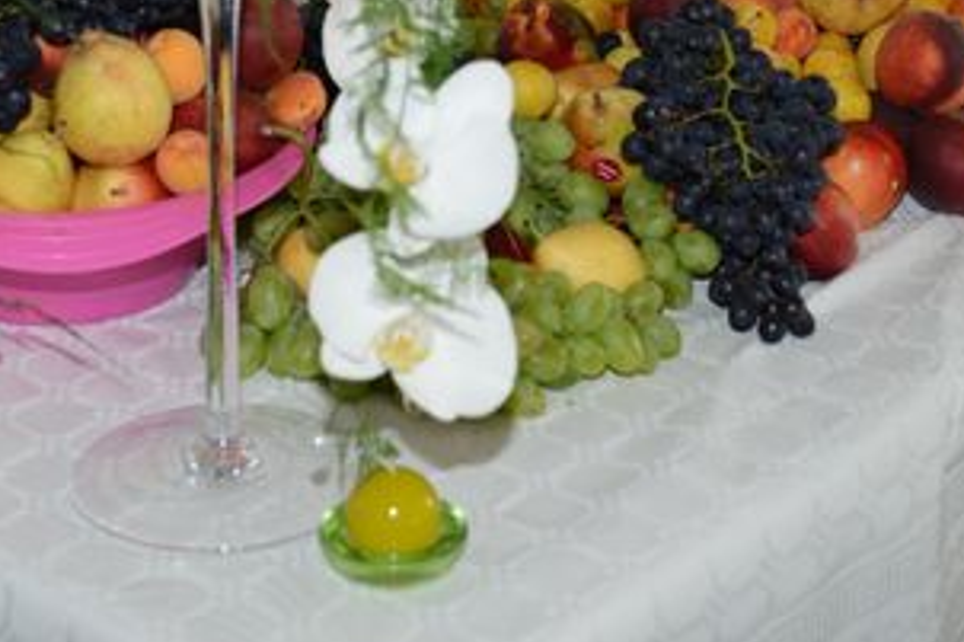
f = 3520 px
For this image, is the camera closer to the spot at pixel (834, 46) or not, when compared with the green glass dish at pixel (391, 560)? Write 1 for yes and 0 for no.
0
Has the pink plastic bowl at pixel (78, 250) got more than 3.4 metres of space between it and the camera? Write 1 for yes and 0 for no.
0
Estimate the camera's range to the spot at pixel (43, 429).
205.1 centimetres
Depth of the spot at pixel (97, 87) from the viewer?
210.4 centimetres
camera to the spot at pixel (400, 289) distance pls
175.2 centimetres
